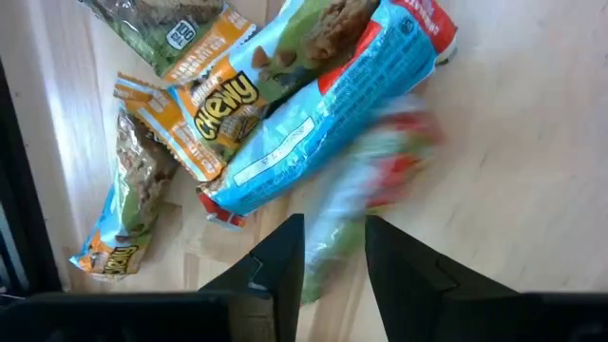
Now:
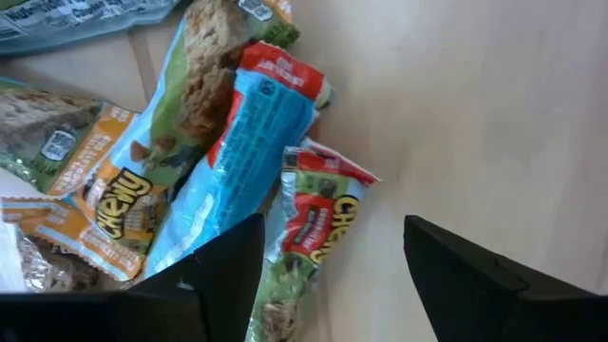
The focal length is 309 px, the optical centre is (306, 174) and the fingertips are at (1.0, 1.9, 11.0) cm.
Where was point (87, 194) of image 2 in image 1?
[196, 89]
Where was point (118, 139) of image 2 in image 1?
[233, 43]
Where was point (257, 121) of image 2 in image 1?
[385, 58]
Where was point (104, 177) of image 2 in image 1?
[219, 75]
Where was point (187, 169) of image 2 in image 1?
[290, 91]
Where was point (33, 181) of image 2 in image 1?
[154, 64]
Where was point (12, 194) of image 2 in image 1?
[128, 71]
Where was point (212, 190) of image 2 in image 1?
[314, 116]
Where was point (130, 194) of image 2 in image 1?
[236, 99]
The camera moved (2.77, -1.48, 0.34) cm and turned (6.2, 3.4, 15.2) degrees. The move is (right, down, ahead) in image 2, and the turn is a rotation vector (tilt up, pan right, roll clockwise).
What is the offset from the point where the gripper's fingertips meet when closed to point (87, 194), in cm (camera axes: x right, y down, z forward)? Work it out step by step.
Match in image 1: (196, 89)
Lens distortion: small
Corrected for the turn = (196, 89) rotated by (-6.2, -3.4, -15.2) degrees = (163, 156)
Shift in x = 163 - 87 = 76 px
Pixels from centre = 163 - 306 = -143 px
Depth = (focal length * move right - pixels from centre * move ahead) / shift = (309 * 2.77 - (-143) * 0.34) / 76 = (855.93 - (-48.62)) / 76 = 904.55 / 76 = 11.9 cm
Right of the camera ≈ -8.6 cm
Down from the camera ≈ 0.8 cm
Offset = (right, down, depth) - fingertips = (-8.6, 0.8, 11.9) - (1.0, 1.9, 11.0) = (-9.6, -1.1, 0.9) cm
Between the fingers? no
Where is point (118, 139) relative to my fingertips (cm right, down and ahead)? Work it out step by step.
Match in image 1: (233, 43)
Lens distortion: small
Corrected for the turn = (233, 43) rotated by (-6.2, -3.4, -15.2) degrees = (189, 104)
Shift in x = 189 - 118 = 71 px
Pixels from centre = 189 - 306 = -117 px
Depth = (focal length * move right - pixels from centre * move ahead) / shift = (309 * 2.77 - (-117) * 0.34) / 71 = (855.93 - (-39.78)) / 71 = 895.71 / 71 = 12.6 cm
Right of the camera = (x - centre x) * depth / focal length = (118 - 306) * 12.6 / 309 = -7.7 cm
Down from the camera = (y - centre y) * depth / focal length = (139 - 174) * 12.6 / 309 = -1.4 cm
Offset = (right, down, depth) - fingertips = (-7.7, -1.4, 12.6) - (1.0, 1.9, 11.0) = (-8.7, -3.3, 1.6) cm
Between the fingers? no
